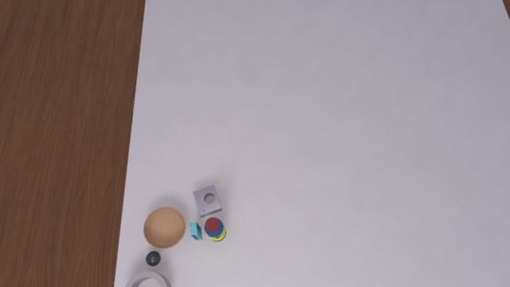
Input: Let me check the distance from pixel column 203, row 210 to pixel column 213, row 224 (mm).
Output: 111 millimeters.
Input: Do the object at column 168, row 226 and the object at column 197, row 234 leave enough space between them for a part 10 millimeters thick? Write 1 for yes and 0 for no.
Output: 1
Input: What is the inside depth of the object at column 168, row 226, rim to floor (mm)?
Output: 32 millimeters.
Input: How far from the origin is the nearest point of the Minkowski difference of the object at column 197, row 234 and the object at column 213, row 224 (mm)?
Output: 17 millimeters.
